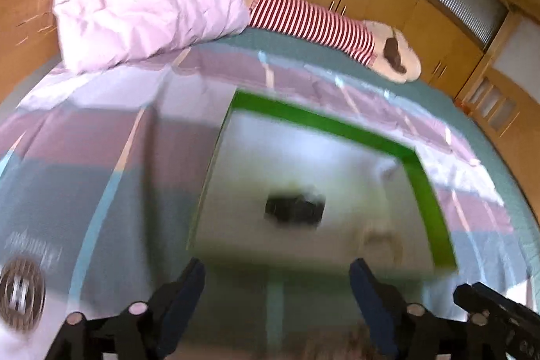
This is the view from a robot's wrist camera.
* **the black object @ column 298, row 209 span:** 6.3 cm
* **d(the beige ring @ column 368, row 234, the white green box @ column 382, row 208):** 9.2 cm
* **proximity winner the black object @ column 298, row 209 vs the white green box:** the black object
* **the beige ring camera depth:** 25.1 cm
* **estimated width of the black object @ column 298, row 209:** 3.3 cm
